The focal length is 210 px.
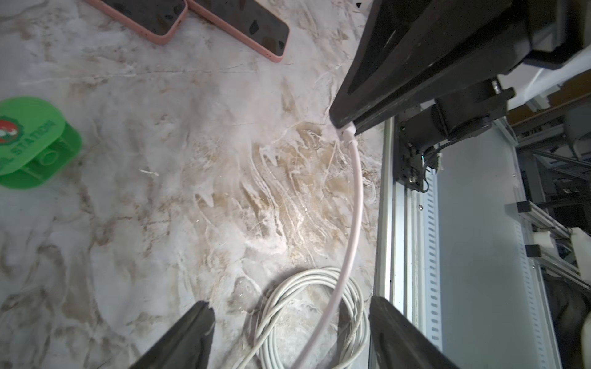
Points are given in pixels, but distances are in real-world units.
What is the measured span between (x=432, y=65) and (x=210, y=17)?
0.297m

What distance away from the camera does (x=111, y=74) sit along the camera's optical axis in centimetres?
21.1

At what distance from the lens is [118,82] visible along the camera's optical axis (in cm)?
21.2

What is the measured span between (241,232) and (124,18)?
24.8 cm

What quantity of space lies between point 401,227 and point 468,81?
294 millimetres

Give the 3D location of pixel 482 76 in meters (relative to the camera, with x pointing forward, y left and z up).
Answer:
(0.093, -0.086, 0.049)

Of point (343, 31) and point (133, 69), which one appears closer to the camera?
point (133, 69)

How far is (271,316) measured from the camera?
0.209m

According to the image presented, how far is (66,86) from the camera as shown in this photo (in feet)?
0.629

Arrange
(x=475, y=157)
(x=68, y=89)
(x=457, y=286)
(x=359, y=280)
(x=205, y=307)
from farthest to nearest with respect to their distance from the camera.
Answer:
(x=475, y=157) > (x=457, y=286) > (x=359, y=280) > (x=68, y=89) > (x=205, y=307)

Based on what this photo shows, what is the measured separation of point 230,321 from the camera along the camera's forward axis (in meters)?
0.205

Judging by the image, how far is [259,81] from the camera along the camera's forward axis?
0.293m

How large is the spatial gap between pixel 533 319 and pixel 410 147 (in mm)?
499

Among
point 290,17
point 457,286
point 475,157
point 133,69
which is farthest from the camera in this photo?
point 475,157

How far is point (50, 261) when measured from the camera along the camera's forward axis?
6.33 inches

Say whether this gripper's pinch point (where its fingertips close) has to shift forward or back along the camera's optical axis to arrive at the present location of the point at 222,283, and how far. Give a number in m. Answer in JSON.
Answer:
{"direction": "forward", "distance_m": 0.115}

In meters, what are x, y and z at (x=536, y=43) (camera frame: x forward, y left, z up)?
(0.084, -0.099, 0.057)

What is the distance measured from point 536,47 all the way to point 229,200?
0.235 metres

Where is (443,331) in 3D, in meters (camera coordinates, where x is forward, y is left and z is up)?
(0.336, -0.245, -0.212)

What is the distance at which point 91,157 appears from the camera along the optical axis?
0.188 m

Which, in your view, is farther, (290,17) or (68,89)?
(290,17)

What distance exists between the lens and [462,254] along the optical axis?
0.412m

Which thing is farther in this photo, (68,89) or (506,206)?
(506,206)

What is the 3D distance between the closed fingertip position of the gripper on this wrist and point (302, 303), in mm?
164

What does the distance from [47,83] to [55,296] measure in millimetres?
173

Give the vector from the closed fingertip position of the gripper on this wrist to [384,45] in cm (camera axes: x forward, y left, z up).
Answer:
(2.3, -5.3, 12.8)

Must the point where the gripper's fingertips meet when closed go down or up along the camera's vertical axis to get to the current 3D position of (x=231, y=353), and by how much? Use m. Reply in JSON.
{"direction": "down", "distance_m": 0.095}
